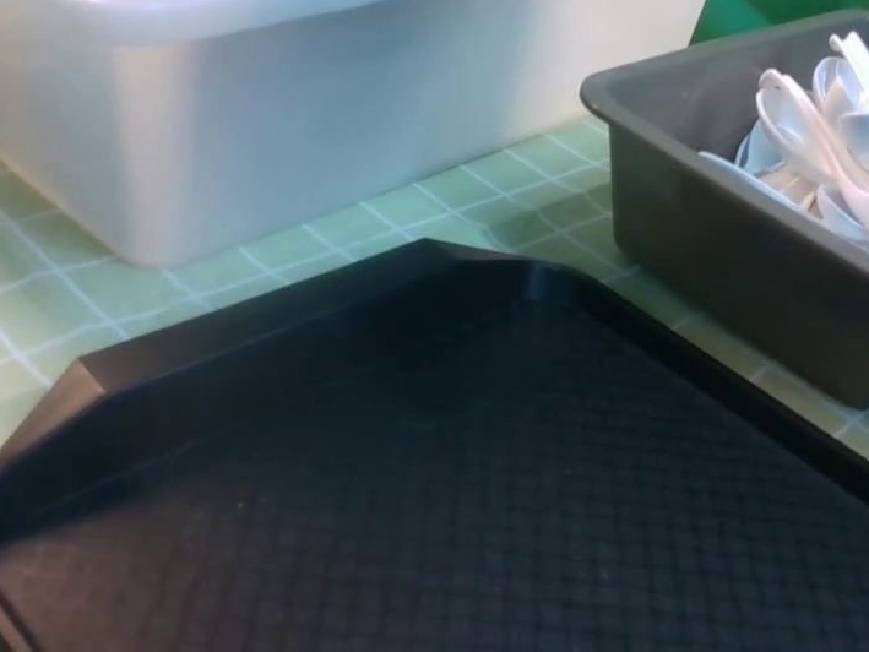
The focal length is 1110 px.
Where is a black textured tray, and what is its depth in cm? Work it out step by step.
Pixel: (425, 482)
Endpoints: (3, 446), (846, 446)
Span in pixels = 846 - 3 = 843 px
True span ≈ 31.8 cm
Depth = focal length * true span / span in pixels = 1110 * 31.8 / 843 = 41.9 cm
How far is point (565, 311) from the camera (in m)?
0.531
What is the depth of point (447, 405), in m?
0.463
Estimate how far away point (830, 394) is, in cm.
51.7
